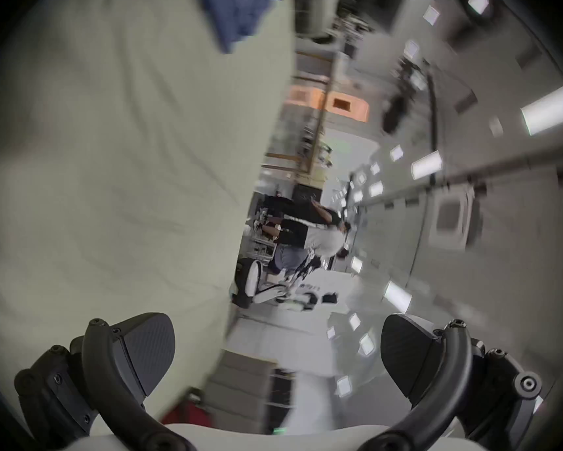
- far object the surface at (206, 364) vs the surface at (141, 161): the surface at (206, 364)
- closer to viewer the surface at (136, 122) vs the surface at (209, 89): the surface at (136, 122)
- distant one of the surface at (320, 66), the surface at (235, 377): the surface at (320, 66)
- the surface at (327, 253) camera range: 285.0 cm
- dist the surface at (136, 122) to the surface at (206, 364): 106.6 cm
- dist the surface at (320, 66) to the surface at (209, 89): 283.6 cm
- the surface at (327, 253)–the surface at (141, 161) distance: 283.2 cm
